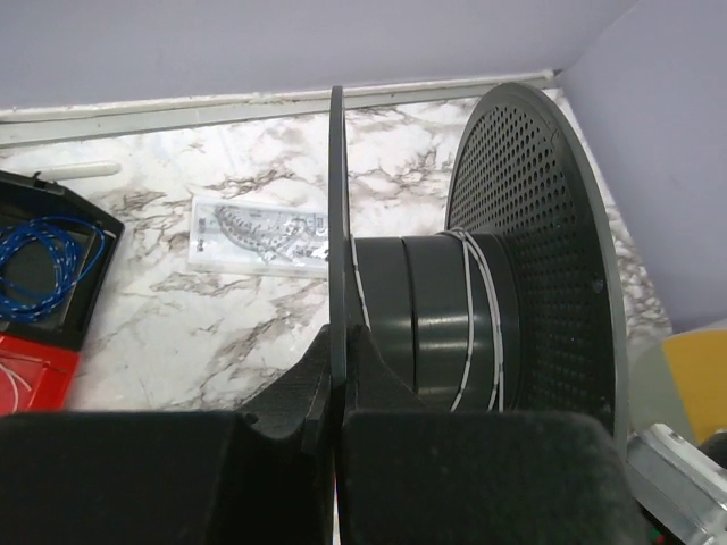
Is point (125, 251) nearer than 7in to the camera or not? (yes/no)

No.

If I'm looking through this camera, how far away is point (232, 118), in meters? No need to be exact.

0.51m.

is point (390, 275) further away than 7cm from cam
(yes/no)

Yes.

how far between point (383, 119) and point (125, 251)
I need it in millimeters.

359mm.

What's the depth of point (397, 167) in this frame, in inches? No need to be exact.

23in.

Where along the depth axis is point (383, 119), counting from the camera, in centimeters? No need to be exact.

60cm.

